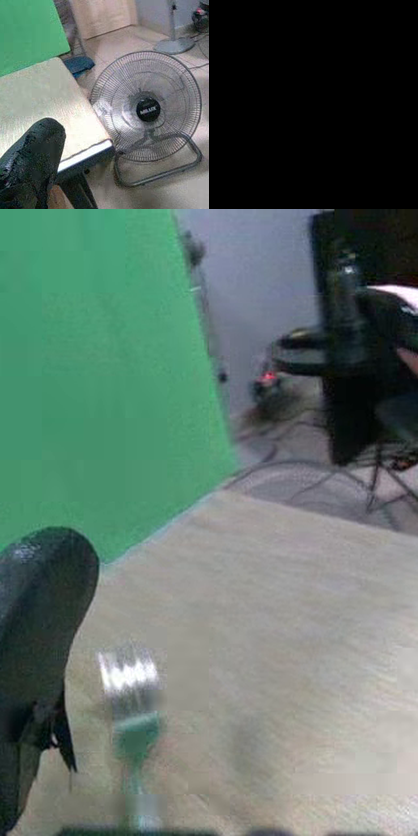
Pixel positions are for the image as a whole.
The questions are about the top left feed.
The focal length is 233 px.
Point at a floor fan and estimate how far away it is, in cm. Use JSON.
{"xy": [147, 107], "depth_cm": 81.6}
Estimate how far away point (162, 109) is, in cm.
84.1
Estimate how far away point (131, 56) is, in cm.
85.0
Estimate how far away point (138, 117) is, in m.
0.835
